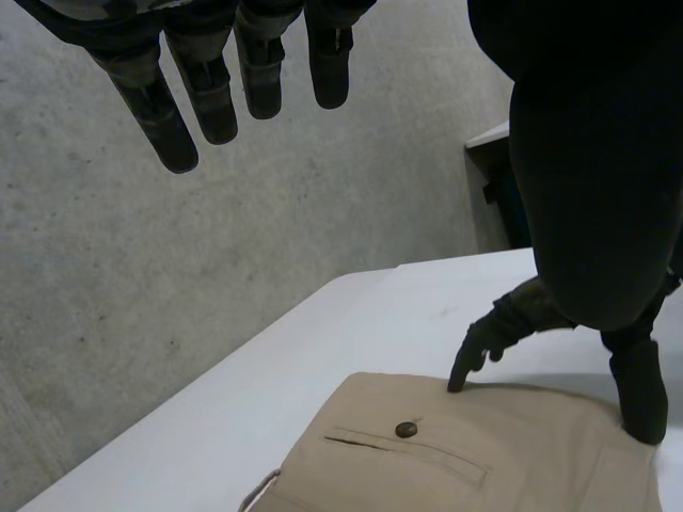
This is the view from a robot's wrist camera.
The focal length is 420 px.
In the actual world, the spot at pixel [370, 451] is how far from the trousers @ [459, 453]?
About 3.0 inches.
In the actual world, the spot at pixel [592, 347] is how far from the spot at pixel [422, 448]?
About 8.4 inches.
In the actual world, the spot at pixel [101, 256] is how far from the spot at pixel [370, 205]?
About 28.2 inches.
